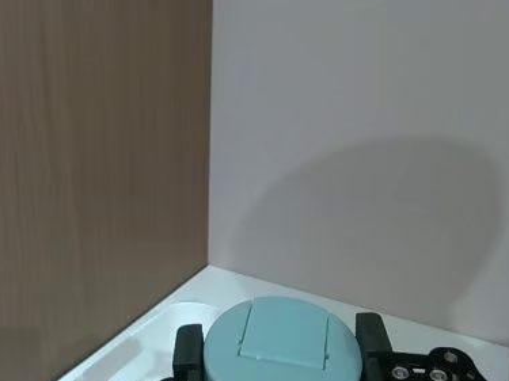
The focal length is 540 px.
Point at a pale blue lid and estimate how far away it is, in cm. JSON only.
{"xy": [277, 369], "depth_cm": 16.5}
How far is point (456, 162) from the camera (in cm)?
69.5
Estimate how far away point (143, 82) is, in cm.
68.7
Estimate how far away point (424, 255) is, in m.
0.75
